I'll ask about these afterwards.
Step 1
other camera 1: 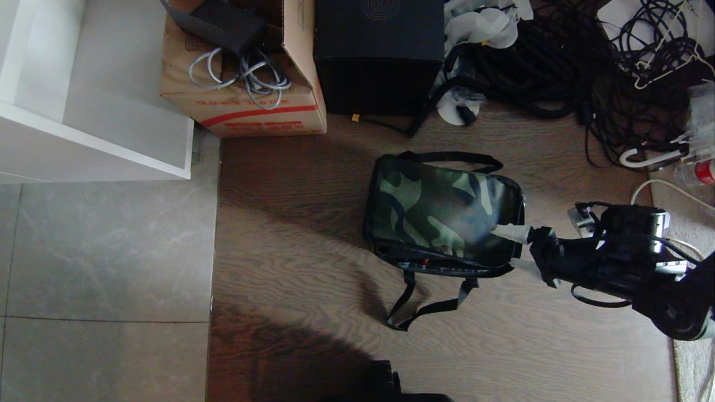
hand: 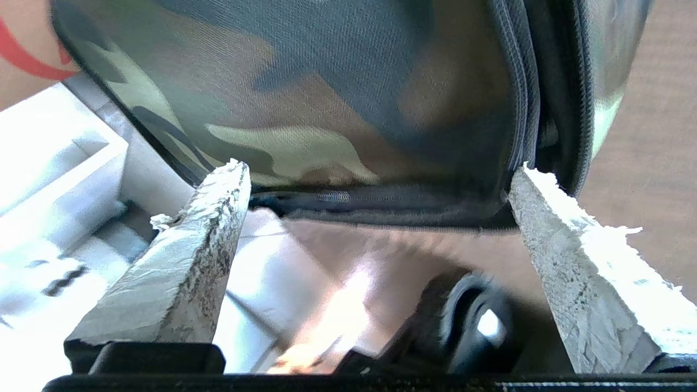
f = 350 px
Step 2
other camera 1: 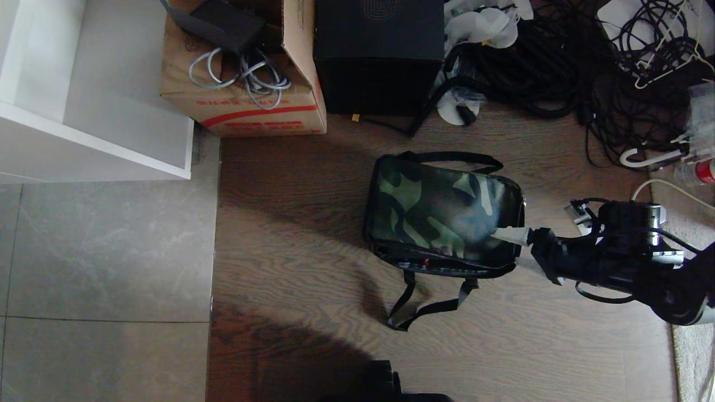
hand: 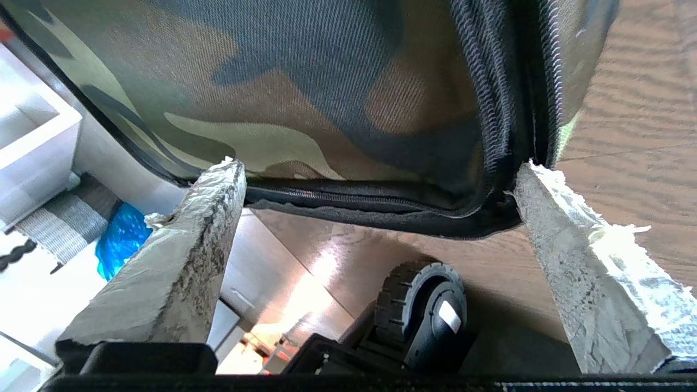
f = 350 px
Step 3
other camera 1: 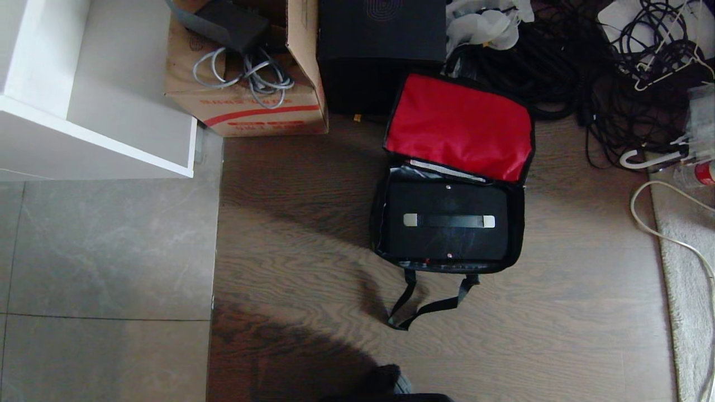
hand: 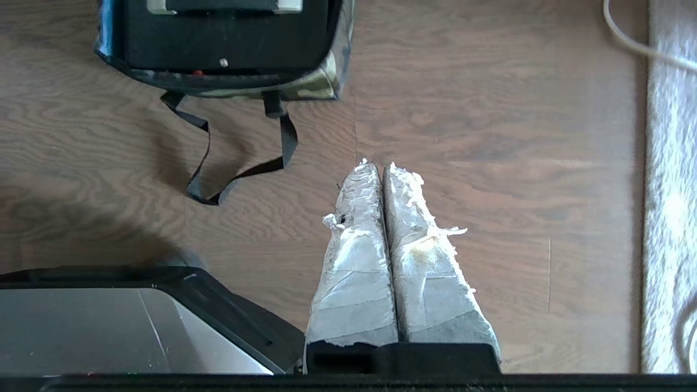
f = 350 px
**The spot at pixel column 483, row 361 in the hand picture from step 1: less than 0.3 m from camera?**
No

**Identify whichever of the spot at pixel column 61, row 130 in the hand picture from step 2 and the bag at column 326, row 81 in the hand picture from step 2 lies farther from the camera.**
The spot at pixel column 61, row 130 in the hand picture from step 2

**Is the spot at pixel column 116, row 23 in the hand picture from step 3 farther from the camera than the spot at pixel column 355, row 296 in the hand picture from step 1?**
No

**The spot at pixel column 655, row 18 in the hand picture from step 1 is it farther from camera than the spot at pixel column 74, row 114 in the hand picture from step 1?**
No

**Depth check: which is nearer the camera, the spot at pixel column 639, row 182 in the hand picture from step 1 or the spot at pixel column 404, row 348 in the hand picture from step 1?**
The spot at pixel column 639, row 182 in the hand picture from step 1

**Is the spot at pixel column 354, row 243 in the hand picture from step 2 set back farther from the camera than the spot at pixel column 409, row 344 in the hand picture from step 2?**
Yes

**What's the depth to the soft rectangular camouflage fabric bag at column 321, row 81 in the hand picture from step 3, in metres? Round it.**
0.46 m

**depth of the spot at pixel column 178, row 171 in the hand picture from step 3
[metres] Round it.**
0.61 m

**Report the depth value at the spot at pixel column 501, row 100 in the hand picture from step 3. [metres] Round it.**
0.56 m

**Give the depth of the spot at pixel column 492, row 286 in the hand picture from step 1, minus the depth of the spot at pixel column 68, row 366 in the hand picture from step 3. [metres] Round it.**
0.11 m

